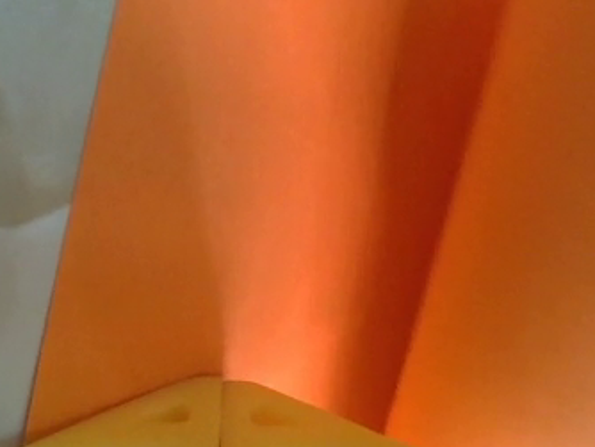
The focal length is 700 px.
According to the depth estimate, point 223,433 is 77 millimeters from the camera.
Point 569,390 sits 83 millimeters from the camera.
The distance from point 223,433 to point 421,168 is 47 millimeters.
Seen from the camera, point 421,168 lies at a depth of 102 millimeters.
